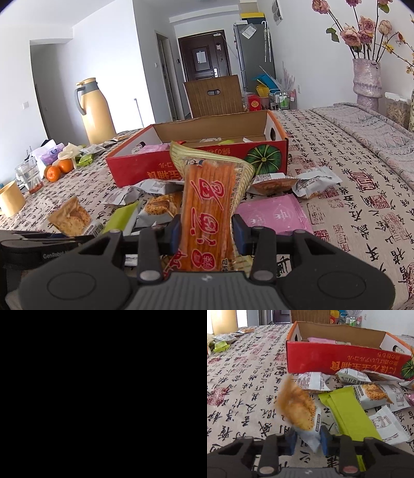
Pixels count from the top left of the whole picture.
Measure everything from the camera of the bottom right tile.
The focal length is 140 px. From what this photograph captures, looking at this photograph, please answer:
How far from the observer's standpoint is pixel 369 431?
0.460 ft

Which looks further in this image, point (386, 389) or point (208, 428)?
point (386, 389)

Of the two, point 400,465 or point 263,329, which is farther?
point 263,329

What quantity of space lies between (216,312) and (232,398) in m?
0.551

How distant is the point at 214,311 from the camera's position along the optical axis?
468 millimetres

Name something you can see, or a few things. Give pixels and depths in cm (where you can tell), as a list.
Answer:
- green packet [347,416]: 16.3 cm
- cracker packet [301,412]
- loose white packets [314,382]: 23.8 cm
- desk [222,388]: 23.7 cm

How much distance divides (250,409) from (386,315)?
163.0 centimetres

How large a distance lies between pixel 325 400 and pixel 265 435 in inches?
3.87

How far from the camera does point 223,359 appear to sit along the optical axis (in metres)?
0.343

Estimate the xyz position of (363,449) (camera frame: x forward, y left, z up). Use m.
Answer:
(0.088, -0.036, -0.038)

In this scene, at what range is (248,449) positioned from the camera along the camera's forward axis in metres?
0.077

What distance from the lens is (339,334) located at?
44.6cm

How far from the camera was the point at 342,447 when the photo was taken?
3.22 inches

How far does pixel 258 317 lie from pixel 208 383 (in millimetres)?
3455

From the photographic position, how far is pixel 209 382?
25.2 centimetres

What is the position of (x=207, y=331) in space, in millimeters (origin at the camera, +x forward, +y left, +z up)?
(2266, 2191, 1348)

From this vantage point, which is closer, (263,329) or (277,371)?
(277,371)

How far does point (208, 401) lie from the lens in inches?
8.12
